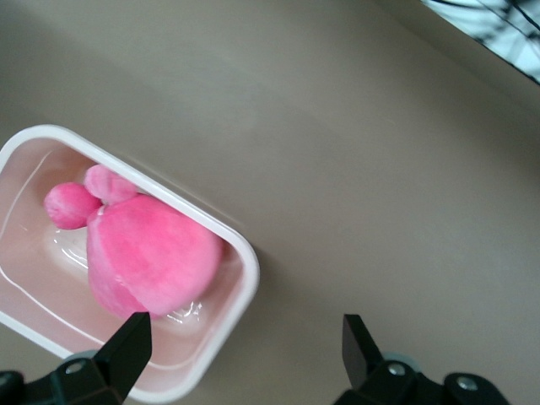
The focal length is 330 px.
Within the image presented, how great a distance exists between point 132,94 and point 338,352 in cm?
52.3

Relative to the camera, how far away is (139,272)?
38.1 cm

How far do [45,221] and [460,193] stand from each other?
642mm

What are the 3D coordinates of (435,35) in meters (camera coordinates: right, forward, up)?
(0.248, 0.490, 0.255)

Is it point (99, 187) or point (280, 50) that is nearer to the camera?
point (99, 187)

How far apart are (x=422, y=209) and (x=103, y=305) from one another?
0.476 metres

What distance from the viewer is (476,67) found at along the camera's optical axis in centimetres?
49.4

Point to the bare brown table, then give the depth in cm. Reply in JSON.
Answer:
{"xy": [380, 170], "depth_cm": 50.8}

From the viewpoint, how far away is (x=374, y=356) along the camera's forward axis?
0.377 feet

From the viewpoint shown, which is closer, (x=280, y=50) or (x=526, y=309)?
(x=280, y=50)

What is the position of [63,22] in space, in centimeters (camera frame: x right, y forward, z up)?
(-31.4, 48.8, 27.4)

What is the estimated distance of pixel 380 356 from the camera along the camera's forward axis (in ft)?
0.379

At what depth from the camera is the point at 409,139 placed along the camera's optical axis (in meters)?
0.504

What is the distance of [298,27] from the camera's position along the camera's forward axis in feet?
1.607

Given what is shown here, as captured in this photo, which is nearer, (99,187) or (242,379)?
(99,187)

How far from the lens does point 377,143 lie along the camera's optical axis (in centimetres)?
50.5

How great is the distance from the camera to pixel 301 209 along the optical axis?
512 mm

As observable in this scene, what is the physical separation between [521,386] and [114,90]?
809 millimetres
